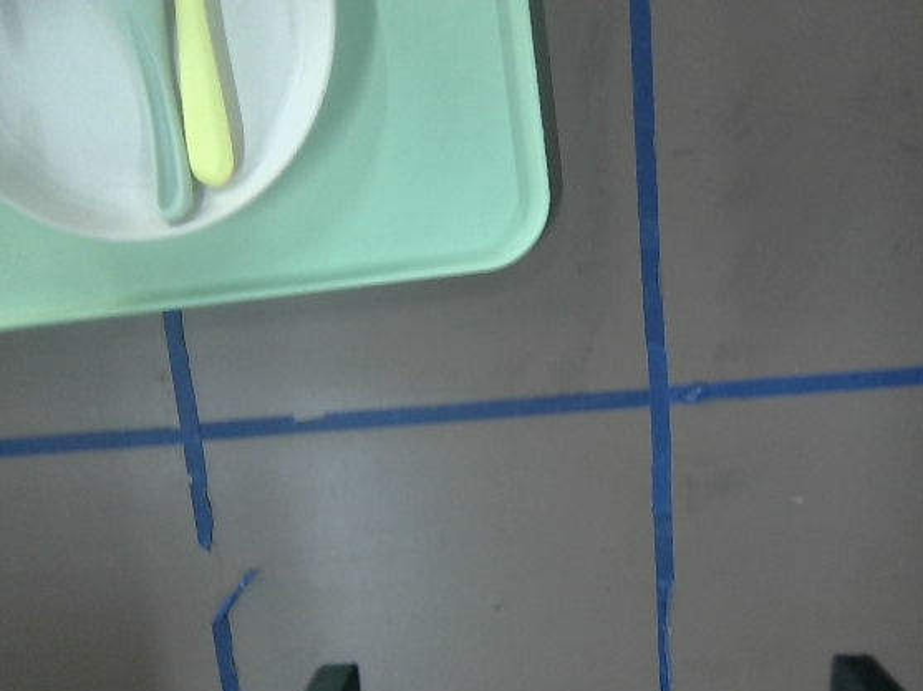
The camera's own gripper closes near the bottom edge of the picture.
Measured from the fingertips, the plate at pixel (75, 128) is 362 mm away.
